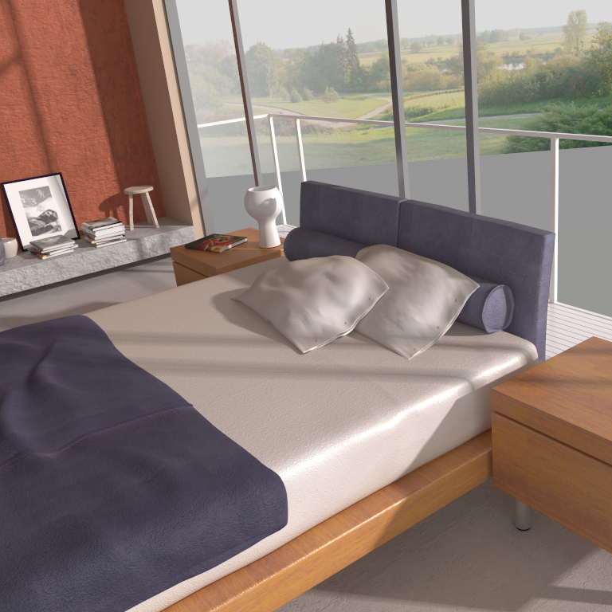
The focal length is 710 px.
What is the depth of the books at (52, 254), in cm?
556.7
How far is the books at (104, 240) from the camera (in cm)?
577.8
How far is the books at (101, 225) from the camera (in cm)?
573.7
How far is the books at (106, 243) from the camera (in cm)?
578.0
